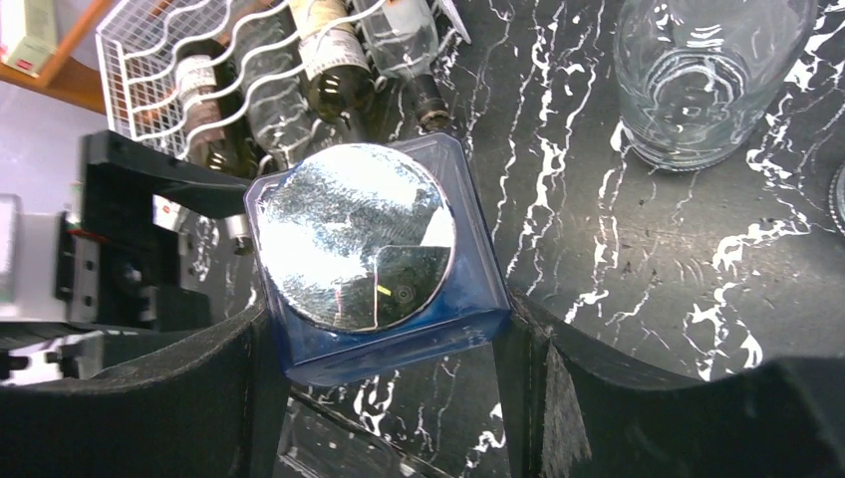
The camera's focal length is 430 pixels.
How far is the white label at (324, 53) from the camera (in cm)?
44.4
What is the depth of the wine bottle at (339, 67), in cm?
43.7
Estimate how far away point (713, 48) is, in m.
0.205
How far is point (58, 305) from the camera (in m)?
0.211
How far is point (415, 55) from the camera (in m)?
0.420
